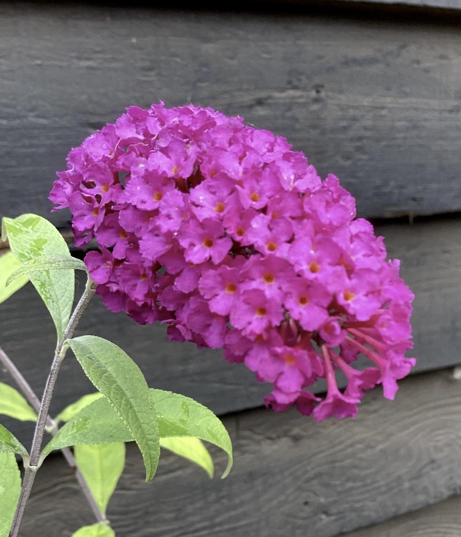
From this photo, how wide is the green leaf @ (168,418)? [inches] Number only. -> 0.6
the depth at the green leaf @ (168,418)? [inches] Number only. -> 8.4
